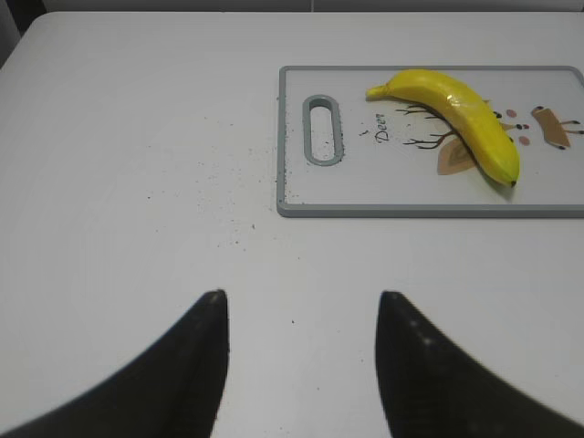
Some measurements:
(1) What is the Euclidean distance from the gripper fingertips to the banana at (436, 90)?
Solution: approximately 411mm
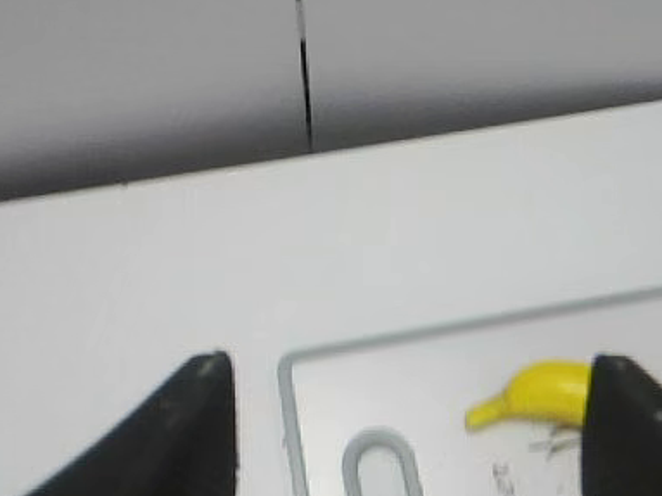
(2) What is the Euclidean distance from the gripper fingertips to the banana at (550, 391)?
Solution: approximately 358mm
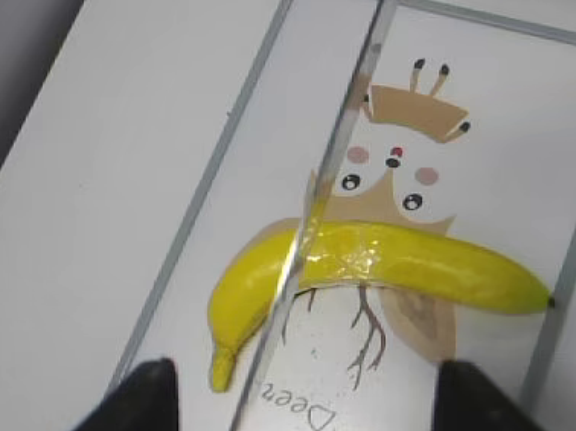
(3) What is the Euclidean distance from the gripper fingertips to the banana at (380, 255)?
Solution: approximately 265mm
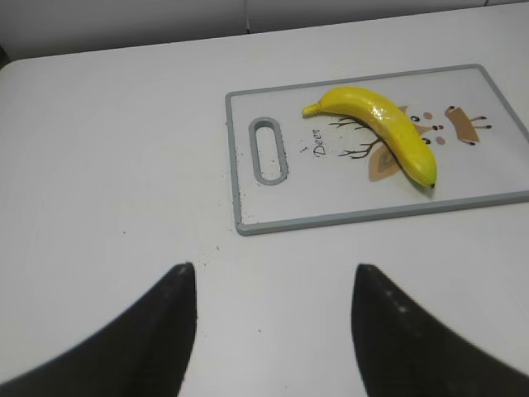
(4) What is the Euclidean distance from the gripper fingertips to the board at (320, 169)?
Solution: approximately 366mm
